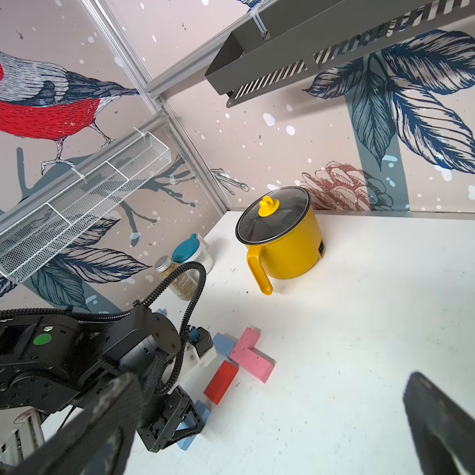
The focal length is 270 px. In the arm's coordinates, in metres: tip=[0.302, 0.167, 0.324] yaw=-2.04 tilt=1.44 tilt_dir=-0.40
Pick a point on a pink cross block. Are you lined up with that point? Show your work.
Pink cross block: pixel (243, 355)
Going straight down, the gripper lands: below the image
Gap right in the image ≈ -0.190 m
Gap up in the image ≈ 0.225 m
Image right, in the arm's axes = (cos(yaw), sin(yaw)) = (cos(-2.04), sin(-2.04)) = (-0.452, -0.892)
Image up, in the arm's axes = (-sin(yaw), cos(yaw)) = (0.892, -0.452)
Move = gap right × image right + gap up × image up = -0.190 × (-0.452, -0.892) + 0.225 × (0.892, -0.452) = (0.287, 0.068) m
Goal = tip + move = (0.302, 0.167) + (0.287, 0.068) = (0.589, 0.235) m
Distance to move = √(0.287² + 0.068²) = 0.295 m
Lined up (within 0.02 m)? 0.295 ≥ 0.02, so no
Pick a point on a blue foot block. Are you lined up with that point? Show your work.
Blue foot block: pixel (185, 442)
Going straight down, the gripper lands: below the image
Gap right in the image ≈ -0.286 m
Gap up in the image ≈ 0.116 m
Image right, in the arm's axes = (cos(yaw), sin(yaw)) = (cos(-2.04), sin(-2.04)) = (-0.452, -0.892)
Image up, in the arm's axes = (-sin(yaw), cos(yaw)) = (0.892, -0.452)
Move = gap right × image right + gap up × image up = -0.286 × (-0.452, -0.892) + 0.116 × (0.892, -0.452) = (0.233, 0.203) m
Goal = tip + move = (0.302, 0.167) + (0.233, 0.203) = (0.535, 0.370) m
Distance to move = √(0.233² + 0.203²) = 0.309 m
Lined up (within 0.02 m)? 0.309 ≥ 0.02, so no
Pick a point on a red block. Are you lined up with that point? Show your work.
Red block: pixel (217, 388)
Going straight down, the gripper lands: below the image
Gap right in the image ≈ -0.240 m
Gap up in the image ≈ 0.183 m
Image right, in the arm's axes = (cos(yaw), sin(yaw)) = (cos(-2.04), sin(-2.04)) = (-0.452, -0.892)
Image up, in the arm's axes = (-sin(yaw), cos(yaw)) = (0.892, -0.452)
Move = gap right × image right + gap up × image up = -0.240 × (-0.452, -0.892) + 0.183 × (0.892, -0.452) = (0.272, 0.131) m
Goal = tip + move = (0.302, 0.167) + (0.272, 0.131) = (0.574, 0.298) m
Distance to move = √(0.272² + 0.131²) = 0.302 m
Lined up (within 0.02 m)? 0.302 ≥ 0.02, so no
